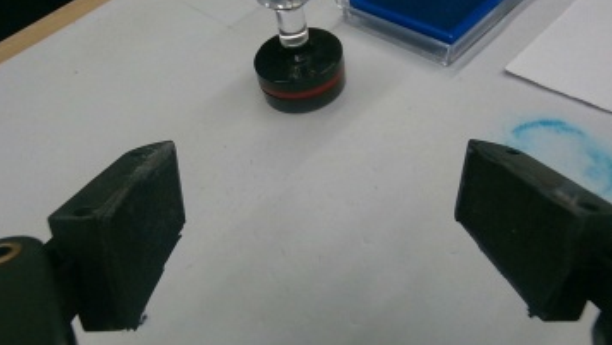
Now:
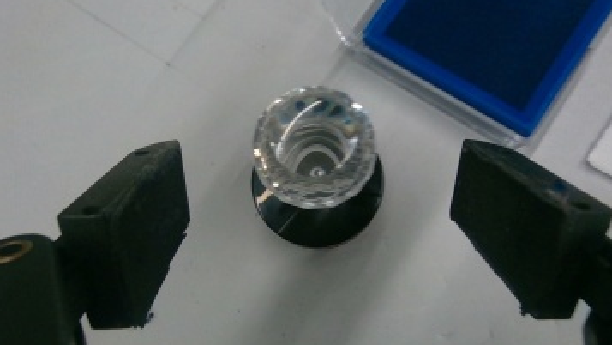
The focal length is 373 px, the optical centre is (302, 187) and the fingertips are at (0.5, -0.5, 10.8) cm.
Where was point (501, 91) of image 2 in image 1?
[436, 21]
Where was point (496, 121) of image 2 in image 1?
[431, 37]
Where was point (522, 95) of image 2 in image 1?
[451, 22]
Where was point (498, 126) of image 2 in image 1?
[433, 41]
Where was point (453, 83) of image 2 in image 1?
[404, 18]
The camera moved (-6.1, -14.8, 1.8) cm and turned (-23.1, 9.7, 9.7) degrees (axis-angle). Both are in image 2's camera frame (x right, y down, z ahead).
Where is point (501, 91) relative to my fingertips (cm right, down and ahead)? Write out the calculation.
In image 1: (436, 21)
Lens distortion: small
Without the rotation = (436, 21) rotated by (23.1, -9.7, -9.7) degrees = (348, -222)
Shift in y = -222 - 91 = -313 px
Pixels from centre = -222 - 187 = -409 px
Depth = (focal length * move down - pixels from centre * move ahead) / shift = (373 * (-14.8) - (-409) * 1.8) / (-313) = (-5520.4 - (-736.2)) / (-313) = -4784.2 / (-313) = 15.3 cm
Right of the camera = (x - centre x) * depth / focal length = (501 - 302) * 15.3 / 373 = 8.2 cm
Down from the camera = (y - centre y) * depth / focal length = (91 - 187) * 15.3 / 373 = -3.9 cm
From the fingertips = (right, down, depth) - fingertips = (8.2, -3.9, 15.3) - (0.5, -0.5, 10.8) = (7.7, -3.4, 4.5) cm
Between the fingers? no
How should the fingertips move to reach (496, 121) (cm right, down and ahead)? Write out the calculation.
In image 1: (431, 37)
Lens distortion: small
Without the rotation = (431, 37) rotated by (23.1, -9.7, -9.7) degrees = (343, -194)
Shift in y = -194 - 121 = -315 px
Pixels from centre = -194 - 187 = -381 px
Depth = (focal length * move down - pixels from centre * move ahead) / shift = (373 * (-14.8) - (-381) * 1.8) / (-315) = (-5520.4 - (-685.8)) / (-315) = -4834.6 / (-315) = 15.3 cm
Right of the camera = (x - centre x) * depth / focal length = (496 - 302) * 15.3 / 373 = 8.0 cm
Down from the camera = (y - centre y) * depth / focal length = (121 - 187) * 15.3 / 373 = -2.7 cm
From the fingertips = (right, down, depth) - fingertips = (8.0, -2.7, 15.3) - (0.5, -0.5, 10.8) = (7.5, -2.2, 4.5) cm
Between the fingers? no
